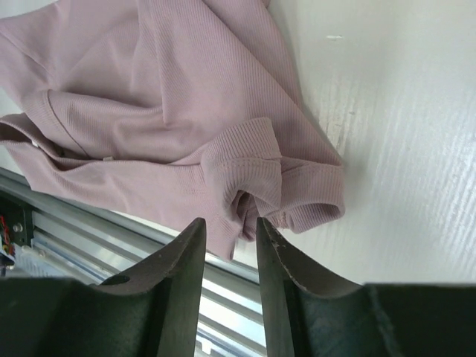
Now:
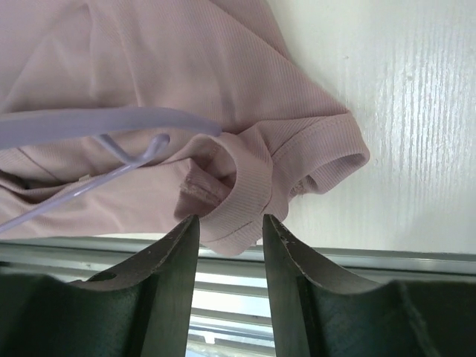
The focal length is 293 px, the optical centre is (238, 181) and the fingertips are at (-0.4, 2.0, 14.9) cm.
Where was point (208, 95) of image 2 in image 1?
[221, 117]
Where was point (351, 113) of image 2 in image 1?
[340, 167]
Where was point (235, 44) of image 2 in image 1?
[252, 80]
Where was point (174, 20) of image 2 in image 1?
[203, 47]
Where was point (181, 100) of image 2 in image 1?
[198, 115]
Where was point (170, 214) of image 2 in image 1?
[169, 210]
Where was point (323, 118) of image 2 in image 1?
[313, 164]
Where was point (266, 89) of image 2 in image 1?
[272, 125]
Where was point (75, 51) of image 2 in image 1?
[124, 53]
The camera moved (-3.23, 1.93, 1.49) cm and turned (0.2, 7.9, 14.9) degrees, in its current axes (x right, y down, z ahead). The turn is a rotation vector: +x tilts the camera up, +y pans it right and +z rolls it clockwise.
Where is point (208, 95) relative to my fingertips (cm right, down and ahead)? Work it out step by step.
Match in image 1: (221, 117)
Lens distortion: small
Without the rotation = (221, 117) rotated by (-0.2, -7.9, -14.9) degrees = (164, 129)
Shift in x = 164 - 208 = -44 px
Pixels from centre = 164 - 238 = -74 px
Depth = (focal length × move right - pixels from centre × move ahead) / shift = (293 × (-3.23) - (-74) × 1.49) / (-44) = (-946.39 - (-110.26)) / (-44) = -836.13 / (-44) = 19.0 cm
Right of the camera = (x - centre x) × depth / focal length = (208 - 238) × 19.0 / 293 = -1.9 cm
Down from the camera = (y - centre y) × depth / focal length = (95 - 181) × 19.0 / 293 = -5.6 cm
From the fingertips = (right, down, depth) - fingertips = (-1.9, -5.6, 19.0) - (-0.4, 2.0, 14.9) = (-1.5, -7.6, 4.1) cm
Between the fingers? no
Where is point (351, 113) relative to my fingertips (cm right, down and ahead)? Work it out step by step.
Match in image 1: (340, 167)
Lens distortion: small
Without the rotation = (340, 167) rotated by (-0.2, -7.9, -14.9) degrees = (290, 149)
Shift in x = 290 - 351 = -61 px
Pixels from centre = 290 - 238 = 52 px
Depth = (focal length × move right - pixels from centre × move ahead) / shift = (293 × (-3.23) - 52 × 1.49) / (-61) = (-946.39 - 77.48) / (-61) = -1023.87 / (-61) = 16.8 cm
Right of the camera = (x - centre x) × depth / focal length = (351 - 238) × 16.8 / 293 = 6.5 cm
Down from the camera = (y - centre y) × depth / focal length = (113 - 181) × 16.8 / 293 = -3.9 cm
From the fingertips = (right, down, depth) - fingertips = (6.5, -3.9, 16.8) - (-0.4, 2.0, 14.9) = (6.9, -5.9, 1.9) cm
Between the fingers? no
